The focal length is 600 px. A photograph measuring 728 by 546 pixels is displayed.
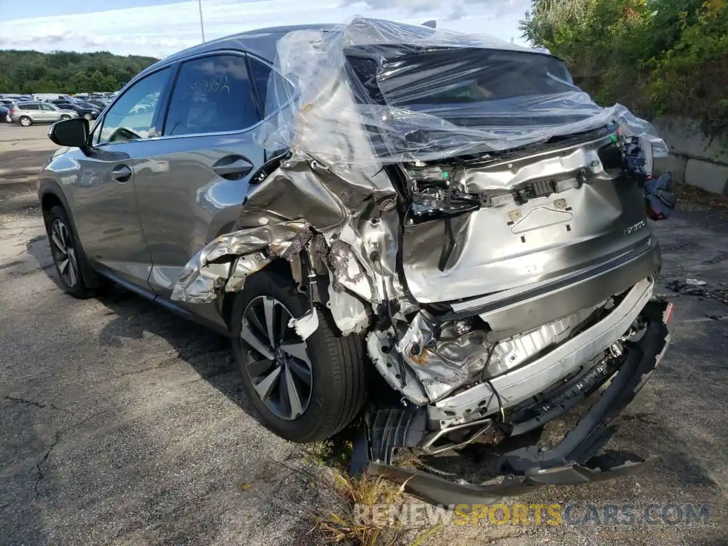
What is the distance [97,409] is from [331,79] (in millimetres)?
2354

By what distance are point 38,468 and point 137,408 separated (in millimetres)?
624

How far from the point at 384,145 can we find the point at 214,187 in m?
1.11

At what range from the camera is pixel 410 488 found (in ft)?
7.84

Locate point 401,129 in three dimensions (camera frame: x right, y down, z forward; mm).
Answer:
(149, -572, 2402)

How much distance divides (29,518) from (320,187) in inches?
75.1

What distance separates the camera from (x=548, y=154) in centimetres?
250

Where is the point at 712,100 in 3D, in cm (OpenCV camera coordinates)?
(477, -236, 823)

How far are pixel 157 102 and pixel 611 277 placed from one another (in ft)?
9.60

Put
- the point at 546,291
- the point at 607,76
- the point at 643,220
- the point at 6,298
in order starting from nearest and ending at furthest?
the point at 546,291 → the point at 643,220 → the point at 6,298 → the point at 607,76

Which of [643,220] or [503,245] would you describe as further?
[643,220]

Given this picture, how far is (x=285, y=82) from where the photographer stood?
8.82 ft

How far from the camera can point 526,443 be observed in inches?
99.8

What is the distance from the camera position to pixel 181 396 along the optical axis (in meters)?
3.57

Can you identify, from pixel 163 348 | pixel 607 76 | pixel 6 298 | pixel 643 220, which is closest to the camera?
pixel 643 220

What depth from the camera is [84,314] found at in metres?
5.03

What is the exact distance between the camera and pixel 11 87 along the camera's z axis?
2852 inches

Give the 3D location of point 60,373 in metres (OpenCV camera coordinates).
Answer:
(-2.00, 0.66, 3.95)

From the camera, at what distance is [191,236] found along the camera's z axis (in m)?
3.31

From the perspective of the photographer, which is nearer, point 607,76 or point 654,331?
point 654,331

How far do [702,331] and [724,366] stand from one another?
51cm

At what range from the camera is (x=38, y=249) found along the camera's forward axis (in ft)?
23.9

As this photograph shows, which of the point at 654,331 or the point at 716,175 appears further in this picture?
the point at 716,175
